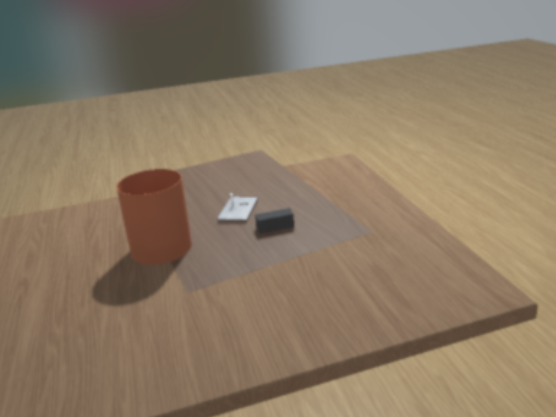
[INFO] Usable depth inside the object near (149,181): 14 cm
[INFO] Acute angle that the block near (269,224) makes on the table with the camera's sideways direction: 14 deg
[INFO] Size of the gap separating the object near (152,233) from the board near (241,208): 7 cm
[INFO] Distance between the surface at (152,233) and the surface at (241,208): 24 cm
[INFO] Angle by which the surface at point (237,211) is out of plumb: 88 deg
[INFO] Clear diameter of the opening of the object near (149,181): 11 cm
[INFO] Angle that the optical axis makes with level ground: 27 deg
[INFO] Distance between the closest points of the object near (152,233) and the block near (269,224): 13 cm
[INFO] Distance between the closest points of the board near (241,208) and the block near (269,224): 3 cm
